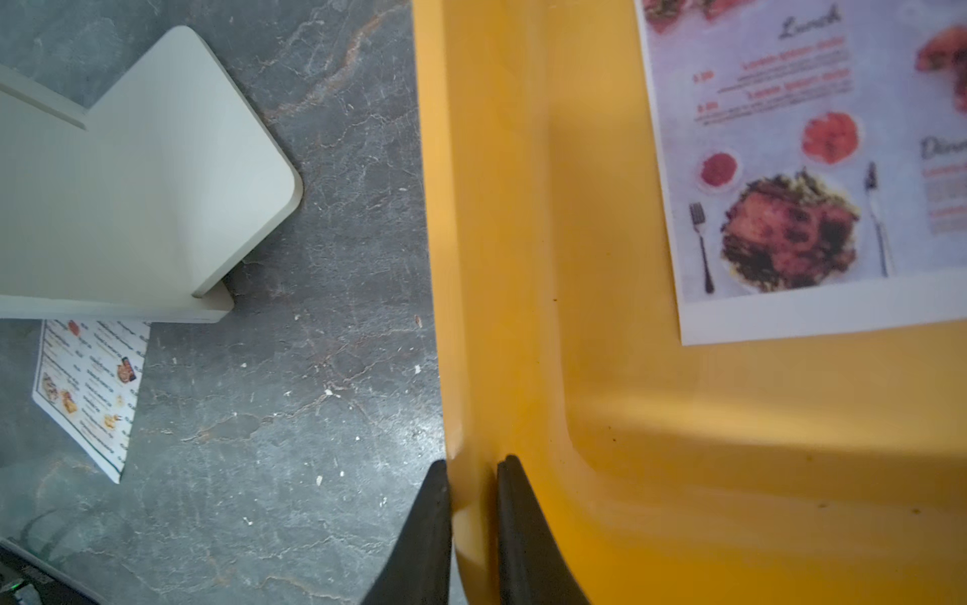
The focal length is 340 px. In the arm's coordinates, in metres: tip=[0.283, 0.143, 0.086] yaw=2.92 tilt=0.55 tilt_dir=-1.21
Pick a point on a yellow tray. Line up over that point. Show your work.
Yellow tray: pixel (753, 471)
Spot straight below the gripper: (477, 486)
Offset right in the image ≈ 0.090 m
Offset up in the image ≈ -0.014 m (measured parallel to the ground, though from here the point appears above the landing spot)
Image right, in the arm's axes = (cos(yaw), sin(yaw)) = (cos(2.92), sin(2.92)) = (-0.976, 0.220)
Image up, in the arm's axes = (-sin(yaw), cos(yaw)) = (-0.220, -0.976)
Move = offset right × image right + offset up × image up = 0.090 × (-0.976, 0.220) + (-0.014) × (-0.220, -0.976) = (-0.085, 0.033) m
Goal = tip + move = (0.283, 0.143) + (-0.085, 0.033) = (0.198, 0.176) m
Distance to move = √((-0.085)² + 0.033²) = 0.091 m
Lined up to begin with (within 0.02 m)? 0.091 ≥ 0.02, so no
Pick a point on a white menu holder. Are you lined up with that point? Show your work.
White menu holder: pixel (146, 187)
Spot straight below the gripper: (477, 486)
Offset right in the image ≈ -0.255 m
Offset up in the image ≈ 0.112 m
Image right, in the arm's axes = (cos(yaw), sin(yaw)) = (cos(2.92), sin(2.92)) = (-0.976, 0.220)
Image up, in the arm's axes = (-sin(yaw), cos(yaw)) = (-0.220, -0.976)
Move = offset right × image right + offset up × image up = -0.255 × (-0.976, 0.220) + 0.112 × (-0.220, -0.976) = (0.224, -0.165) m
Goal = tip + move = (0.283, 0.143) + (0.224, -0.165) = (0.507, -0.022) m
Distance to move = √(0.224² + (-0.165)²) = 0.278 m
Lined up (within 0.02 m)? 0.278 ≥ 0.02, so no
